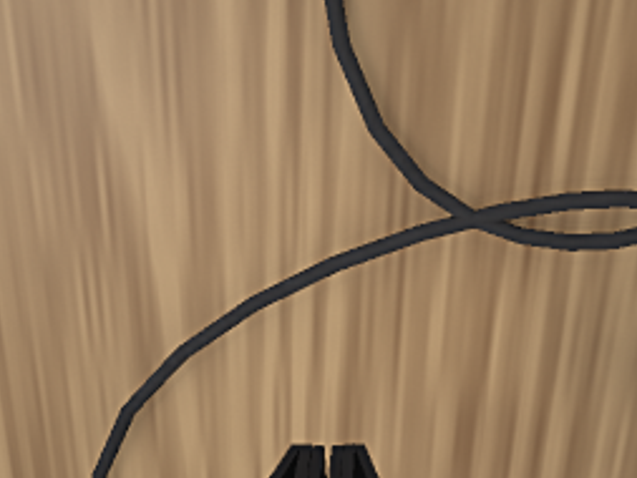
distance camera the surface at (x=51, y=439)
About 20.5 cm.
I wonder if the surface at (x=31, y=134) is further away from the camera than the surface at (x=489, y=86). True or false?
True.
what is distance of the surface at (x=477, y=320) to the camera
About 16.8 cm.
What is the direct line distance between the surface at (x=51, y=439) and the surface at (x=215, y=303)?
About 7.0 cm.
